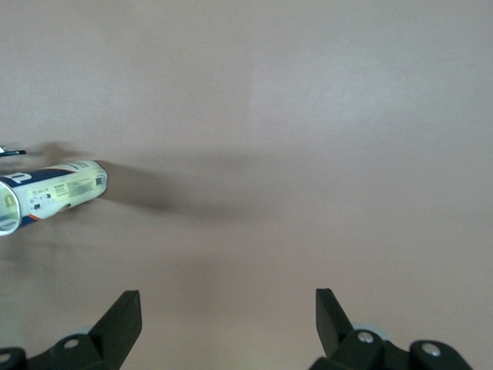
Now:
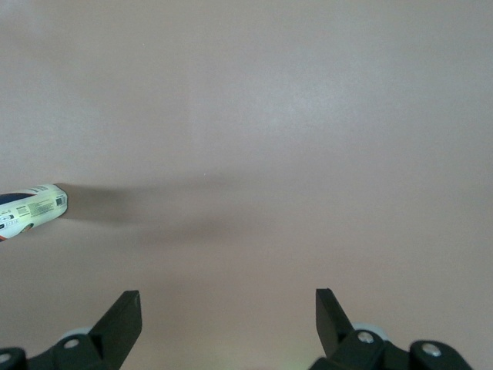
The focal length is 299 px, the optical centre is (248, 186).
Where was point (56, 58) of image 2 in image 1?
[109, 19]
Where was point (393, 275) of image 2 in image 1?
[468, 310]
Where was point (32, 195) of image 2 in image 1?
[72, 172]
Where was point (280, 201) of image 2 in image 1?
[344, 208]
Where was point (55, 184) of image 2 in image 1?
[96, 161]
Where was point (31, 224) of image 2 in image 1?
[69, 205]
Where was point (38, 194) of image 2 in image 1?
[77, 172]
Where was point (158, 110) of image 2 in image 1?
[215, 89]
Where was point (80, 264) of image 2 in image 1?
[115, 249]
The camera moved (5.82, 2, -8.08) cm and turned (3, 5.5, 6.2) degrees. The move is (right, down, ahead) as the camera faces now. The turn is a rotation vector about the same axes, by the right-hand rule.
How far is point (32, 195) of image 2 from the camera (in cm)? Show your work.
Match in image 1: (72, 172)
Lens distortion: small
Corrected for the turn = (72, 172) rotated by (-3, -5.5, -6.2) degrees = (31, 209)
Shift in y = 209 - 195 = 14 px
Pixels from centre = 209 - 186 = 23 px
Depth = (focal length * move down - pixels from centre * move ahead) / shift = (299 * 2 - 23 * (-8.08)) / 14 = (598 - (-185.84)) / 14 = 783.84 / 14 = 56.0 cm
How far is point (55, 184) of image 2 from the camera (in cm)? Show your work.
Match in image 1: (96, 161)
Lens distortion: small
Corrected for the turn = (96, 161) rotated by (-3, -5.5, -6.2) degrees = (57, 195)
Shift in y = 195 - 184 = 11 px
Pixels from centre = 195 - 186 = 9 px
Depth = (focal length * move down - pixels from centre * move ahead) / shift = (299 * 2 - 9 * (-8.08)) / 11 = (598 - (-72.72)) / 11 = 670.72 / 11 = 61.0 cm
